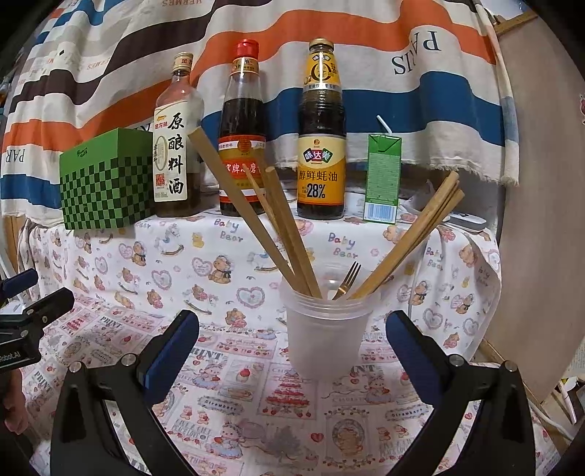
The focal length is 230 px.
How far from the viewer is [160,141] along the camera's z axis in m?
0.245

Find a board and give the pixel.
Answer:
[538, 219]

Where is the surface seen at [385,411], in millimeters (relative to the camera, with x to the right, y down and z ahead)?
(86, 153, 154)

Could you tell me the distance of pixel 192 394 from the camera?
0.560 ft

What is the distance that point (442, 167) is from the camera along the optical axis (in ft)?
0.629

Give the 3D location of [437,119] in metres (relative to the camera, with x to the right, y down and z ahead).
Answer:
(0.159, -0.140, 0.180)

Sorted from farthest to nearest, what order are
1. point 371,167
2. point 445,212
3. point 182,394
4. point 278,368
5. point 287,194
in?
point 287,194 > point 371,167 > point 278,368 > point 182,394 > point 445,212

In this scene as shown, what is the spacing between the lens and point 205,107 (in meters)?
0.261

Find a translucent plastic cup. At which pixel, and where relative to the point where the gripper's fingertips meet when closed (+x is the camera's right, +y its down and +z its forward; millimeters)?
(327, 333), offset (28, 37, 49)

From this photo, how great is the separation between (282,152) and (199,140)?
0.207 metres

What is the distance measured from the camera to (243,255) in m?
0.261

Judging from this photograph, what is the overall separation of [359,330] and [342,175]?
17.1cm

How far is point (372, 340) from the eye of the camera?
0.265 m

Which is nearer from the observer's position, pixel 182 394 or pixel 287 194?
pixel 182 394

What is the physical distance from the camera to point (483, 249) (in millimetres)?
224

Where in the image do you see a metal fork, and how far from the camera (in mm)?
(347, 279), 245 mm

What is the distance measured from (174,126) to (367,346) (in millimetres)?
382

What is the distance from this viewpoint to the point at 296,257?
14.7 centimetres

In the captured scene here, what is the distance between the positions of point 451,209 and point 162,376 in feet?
0.687

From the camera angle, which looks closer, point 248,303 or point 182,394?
point 182,394
